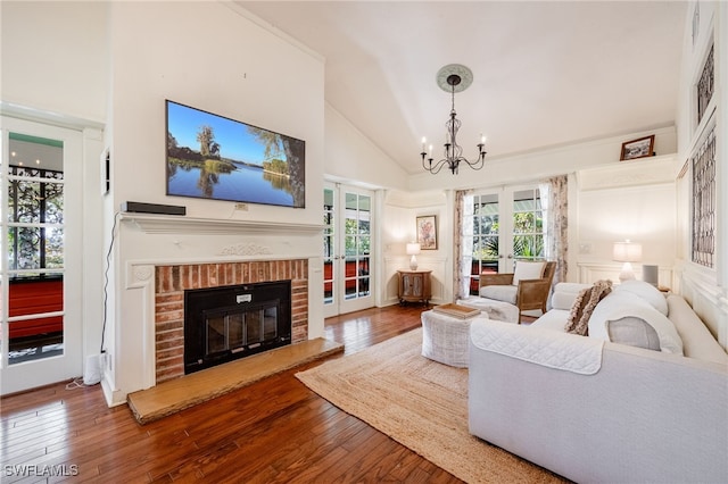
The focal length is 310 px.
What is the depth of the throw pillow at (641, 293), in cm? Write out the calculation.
Edge pixels: (615, 286), (668, 312)
Actual span: about 40.1 cm
Span in the image = sqrt((668 - 615)^2 + (312 - 286)^2) = 59 px
Depth = focal length * actual span / span in the image = 310 * 40.1 / 59 = 210.7 cm
